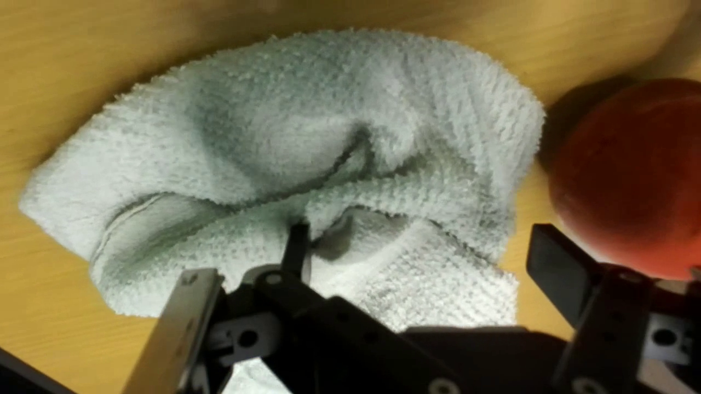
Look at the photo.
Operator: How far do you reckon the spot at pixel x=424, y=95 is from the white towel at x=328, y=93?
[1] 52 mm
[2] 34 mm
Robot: [2] 34 mm
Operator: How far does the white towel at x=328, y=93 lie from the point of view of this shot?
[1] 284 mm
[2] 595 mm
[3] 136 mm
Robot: [3] 136 mm
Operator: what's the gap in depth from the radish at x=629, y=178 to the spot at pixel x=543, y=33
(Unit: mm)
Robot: 21 mm
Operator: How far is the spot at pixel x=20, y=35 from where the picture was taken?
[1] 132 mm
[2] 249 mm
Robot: [1] 132 mm
